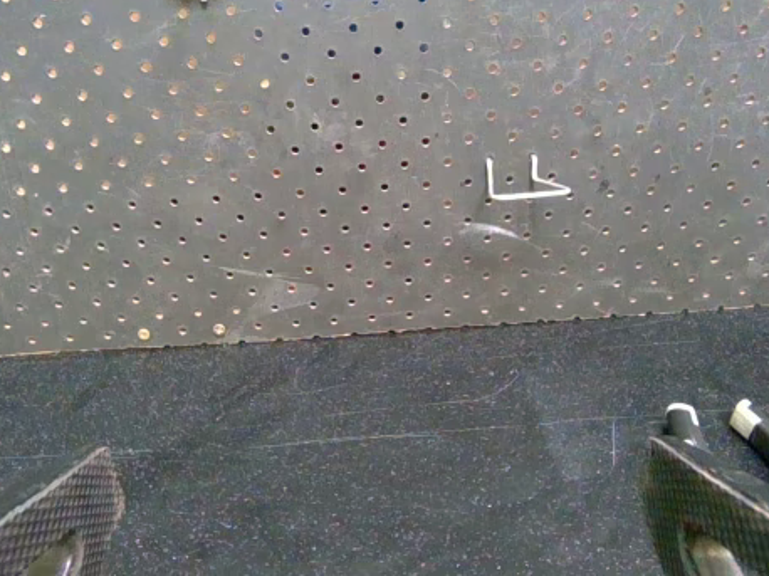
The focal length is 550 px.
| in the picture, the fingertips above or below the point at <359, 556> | above |
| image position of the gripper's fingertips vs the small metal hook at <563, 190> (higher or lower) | lower |
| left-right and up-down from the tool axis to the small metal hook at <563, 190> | right by 10.3 centimetres, then down by 2.7 centimetres |
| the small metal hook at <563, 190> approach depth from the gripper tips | 25.3 centimetres |
